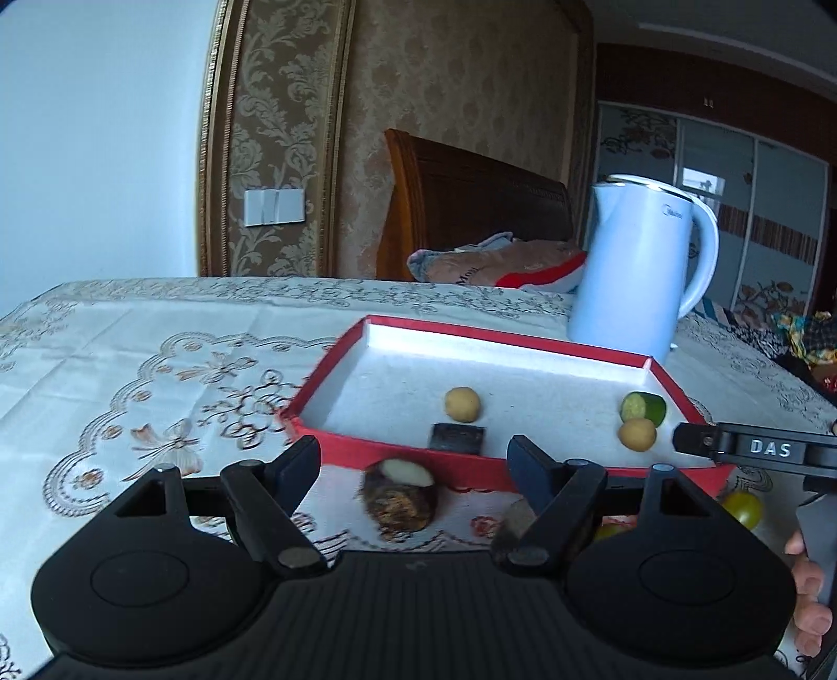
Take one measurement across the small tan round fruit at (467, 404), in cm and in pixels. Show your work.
True size ~ 2.8 cm
Edges: (444, 404), (481, 404)
Size in pixels = 481 - 444 = 37 px
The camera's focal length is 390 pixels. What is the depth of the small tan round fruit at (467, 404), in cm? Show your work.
Depth = focal length * true size / size in pixels = 390 * 2.8 / 37 = 29.5 cm
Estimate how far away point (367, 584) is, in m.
0.052
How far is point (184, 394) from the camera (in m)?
0.289
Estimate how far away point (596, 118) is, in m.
2.973
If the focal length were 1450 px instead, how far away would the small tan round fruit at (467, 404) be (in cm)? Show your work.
Depth = focal length * true size / size in pixels = 1450 * 2.8 / 37 = 109.7 cm
